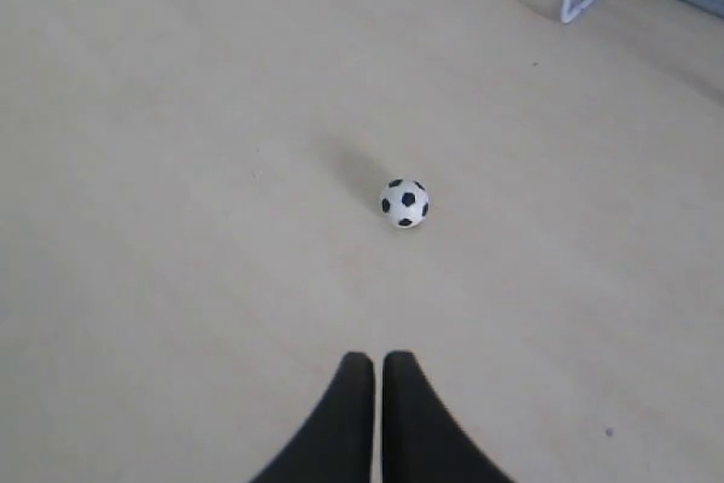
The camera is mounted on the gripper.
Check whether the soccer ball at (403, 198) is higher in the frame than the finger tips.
Yes.
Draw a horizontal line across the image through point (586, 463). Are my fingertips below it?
No.
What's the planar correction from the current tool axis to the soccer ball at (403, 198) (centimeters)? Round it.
Move 2 cm to the right and 5 cm down.
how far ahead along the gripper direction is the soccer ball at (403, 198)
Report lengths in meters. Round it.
It's 0.30 m.
